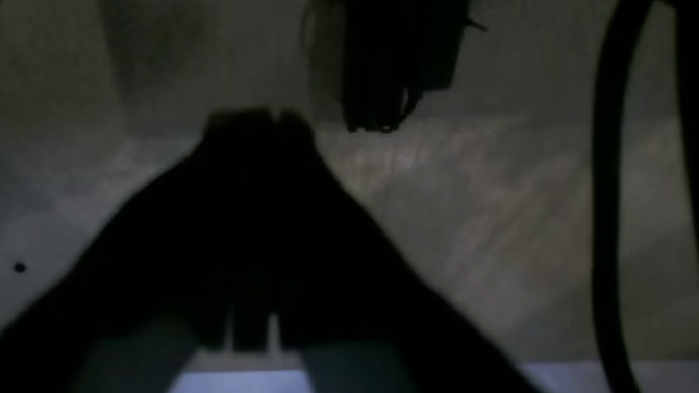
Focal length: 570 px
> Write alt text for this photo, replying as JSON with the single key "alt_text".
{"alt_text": "Dim, blurry view of a greyish-brown surface with dark silhouetted shapes and a black cable-like strand on the right."}
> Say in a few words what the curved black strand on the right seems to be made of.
Rubber or plastic, like a cable
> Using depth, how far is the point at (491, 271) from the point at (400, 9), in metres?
0.597 m
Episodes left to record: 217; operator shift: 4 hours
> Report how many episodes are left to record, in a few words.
217 episodes
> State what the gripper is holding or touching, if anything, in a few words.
Nothing that can be clearly seen
